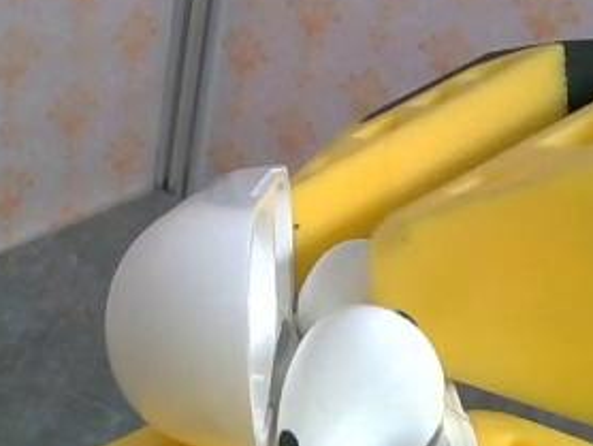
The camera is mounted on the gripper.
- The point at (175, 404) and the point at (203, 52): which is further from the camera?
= point at (203, 52)
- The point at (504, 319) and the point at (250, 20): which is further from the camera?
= point at (250, 20)
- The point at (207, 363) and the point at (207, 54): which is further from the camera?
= point at (207, 54)
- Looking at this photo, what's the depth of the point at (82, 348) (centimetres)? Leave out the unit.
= 64.0
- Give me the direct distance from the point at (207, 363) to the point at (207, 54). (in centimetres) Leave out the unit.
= 80.3
